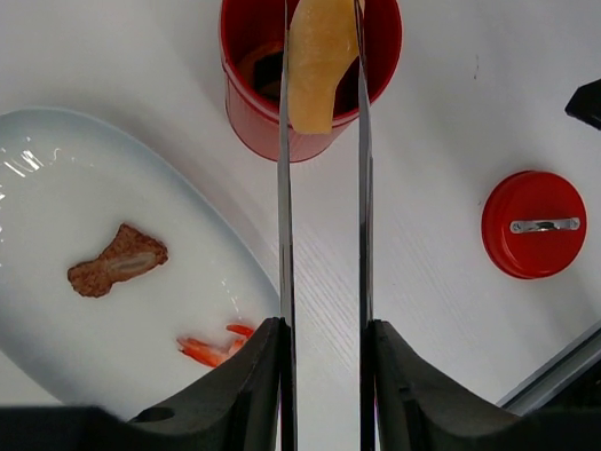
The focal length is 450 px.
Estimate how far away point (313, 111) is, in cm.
23.0
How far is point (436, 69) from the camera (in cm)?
42.1
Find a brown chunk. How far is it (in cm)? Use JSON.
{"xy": [133, 253], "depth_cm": 36.8}
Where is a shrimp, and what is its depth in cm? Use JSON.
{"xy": [204, 353], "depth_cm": 38.5}
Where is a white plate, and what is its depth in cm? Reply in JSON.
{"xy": [56, 176], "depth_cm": 35.4}
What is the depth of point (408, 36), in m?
0.41
